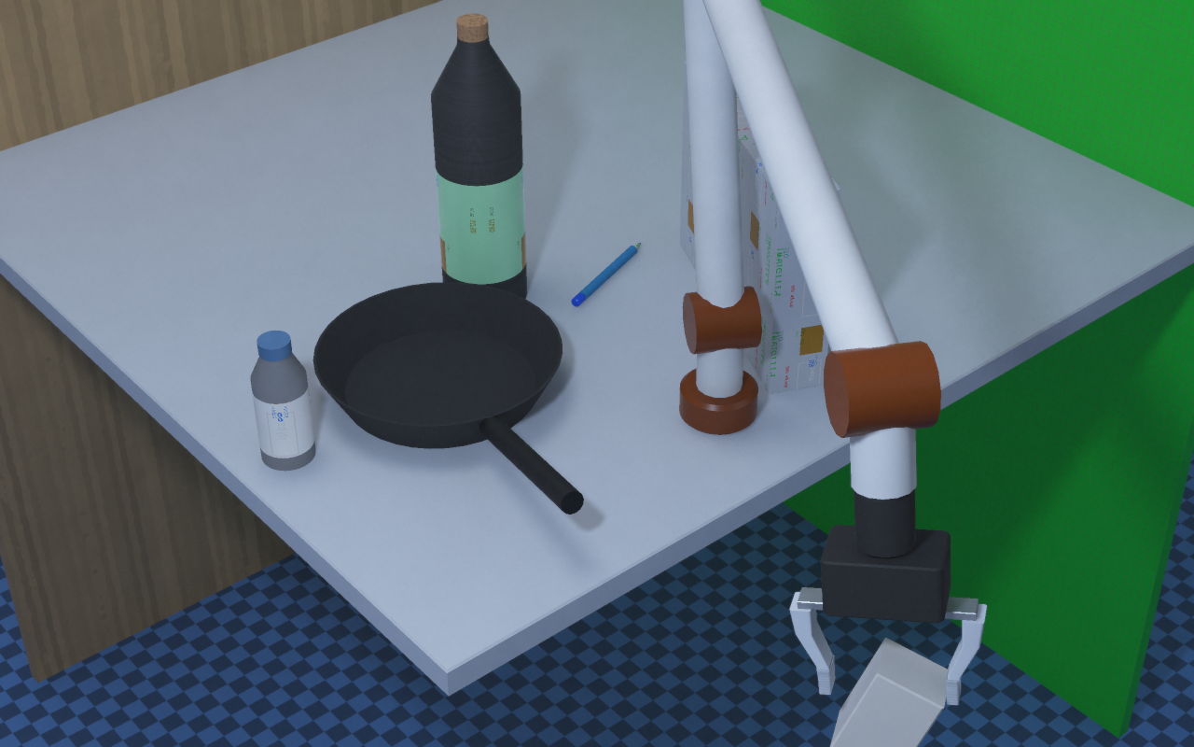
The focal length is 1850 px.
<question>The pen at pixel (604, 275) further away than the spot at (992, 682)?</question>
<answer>No</answer>
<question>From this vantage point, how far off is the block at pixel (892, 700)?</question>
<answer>~1.28 metres</answer>
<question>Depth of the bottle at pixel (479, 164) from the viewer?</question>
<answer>~1.81 metres</answer>
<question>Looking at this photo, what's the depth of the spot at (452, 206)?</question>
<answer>~1.84 metres</answer>
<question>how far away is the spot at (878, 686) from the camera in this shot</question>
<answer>~1.28 metres</answer>
